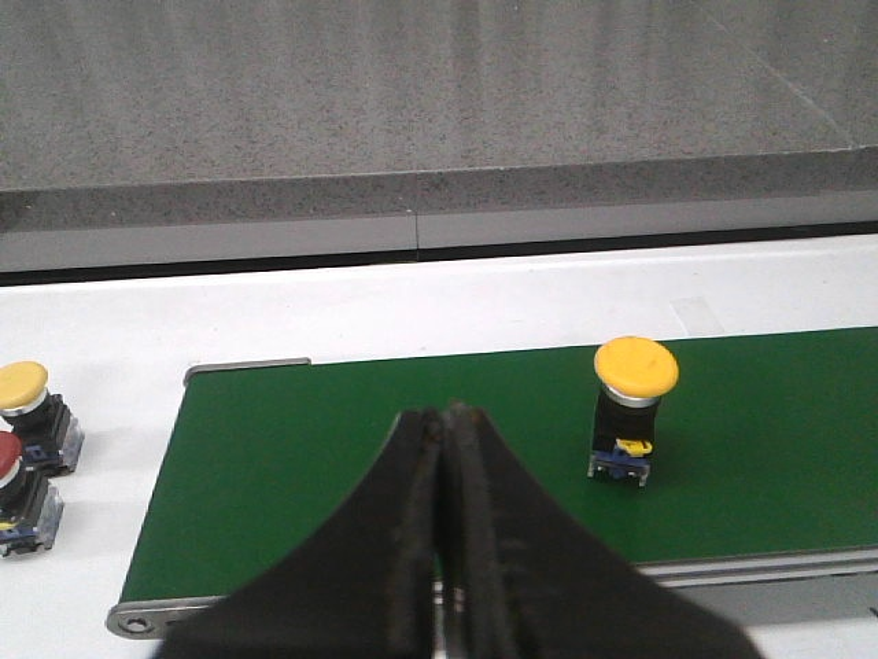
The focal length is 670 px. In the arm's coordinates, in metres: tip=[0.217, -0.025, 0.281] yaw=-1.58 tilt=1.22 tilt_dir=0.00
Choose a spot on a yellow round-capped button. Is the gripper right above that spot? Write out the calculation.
Yellow round-capped button: pixel (633, 364)
Going straight down, the gripper lands: below the picture
Offset right in the picture ~ 0.097 m
Offset up in the picture ~ 0.163 m
Picture right, in the arm's axes = (cos(yaw), sin(yaw)) = (cos(-1.58), sin(-1.58)) = (-0.009, -1.000)
Picture up, in the arm's axes = (-sin(yaw), cos(yaw)) = (1.000, -0.009)
Move = offset right * picture right + offset up * picture up = 0.097 * (-0.009, -1.000) + 0.163 * (1.000, -0.009) = (0.162, -0.098) m
New position = tip + move = (0.217, -0.025) + (0.162, -0.098) = (0.379, -0.123) m
Length of the move = sqrt(0.162**2 + (-0.098)**2) = 0.189 m
Lined up (within 0.02 m)? 0.189 >= 0.02, so no
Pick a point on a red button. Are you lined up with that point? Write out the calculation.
Red button: pixel (10, 445)
Going straight down, the gripper lands: below the picture
Offset right in the picture ~ -0.235 m
Offset up in the picture ~ 0.169 m
Picture right, in the arm's axes = (cos(yaw), sin(yaw)) = (cos(-1.58), sin(-1.58)) = (-0.009, -1.000)
Picture up, in the arm's axes = (-sin(yaw), cos(yaw)) = (1.000, -0.009)
Move = offset right * picture right + offset up * picture up = -0.235 * (-0.009, -1.000) + 0.169 * (1.000, -0.009) = (0.171, 0.233) m
New position = tip + move = (0.217, -0.025) + (0.171, 0.233) = (0.388, 0.208) m
Length of the move = sqrt(0.171**2 + 0.233**2) = 0.289 m
Lined up (within 0.02 m)? 0.289 >= 0.02, so no
